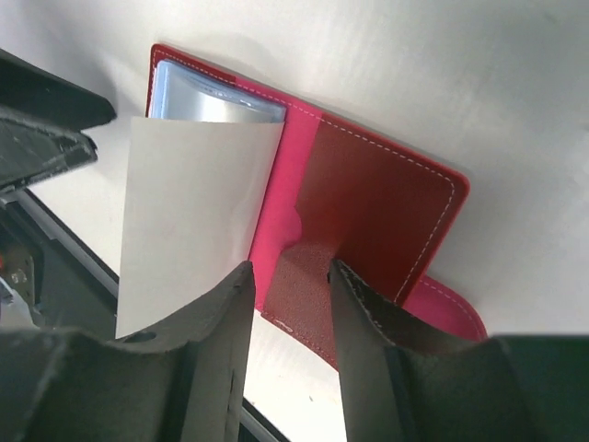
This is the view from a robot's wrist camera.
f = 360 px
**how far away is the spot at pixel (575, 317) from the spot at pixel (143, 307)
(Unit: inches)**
Estimated: 6.0 in.

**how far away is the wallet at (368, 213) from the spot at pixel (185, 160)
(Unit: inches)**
Estimated: 2.8 in.

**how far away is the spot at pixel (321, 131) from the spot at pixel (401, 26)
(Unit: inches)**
Estimated: 1.8 in.

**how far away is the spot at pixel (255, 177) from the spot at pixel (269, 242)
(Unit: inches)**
Estimated: 1.4 in.

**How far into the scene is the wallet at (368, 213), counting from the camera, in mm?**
Maybe 140 mm.

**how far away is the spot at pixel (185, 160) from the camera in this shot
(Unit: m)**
I'd say 0.126 m.

